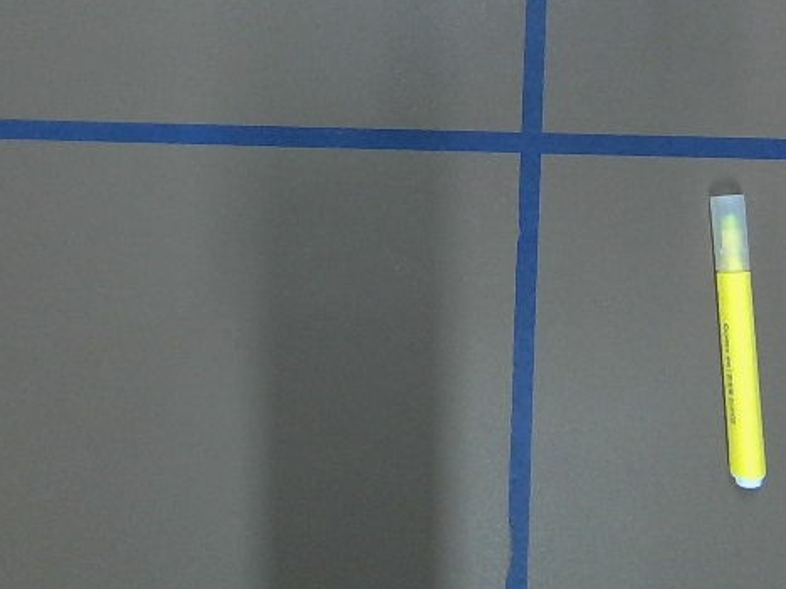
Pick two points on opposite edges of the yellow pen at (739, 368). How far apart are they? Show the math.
True size ≈ 13.4 cm
Edge pixels: (726, 194), (749, 487)
Size in the image = √((749 − 726)² + (487 − 194)²) = 294 px
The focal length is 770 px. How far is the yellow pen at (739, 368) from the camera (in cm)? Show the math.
Depth = focal length × true size ÷ size in the image = 770 × 13.4 ÷ 294 = 35.1 cm
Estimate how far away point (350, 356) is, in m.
0.376
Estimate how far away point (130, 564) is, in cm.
37.8
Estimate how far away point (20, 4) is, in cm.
39.2
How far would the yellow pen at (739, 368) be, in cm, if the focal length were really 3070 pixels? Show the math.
Depth = focal length × true size ÷ size in the image = 3070 × 13.4 ÷ 294 = 139.9 cm
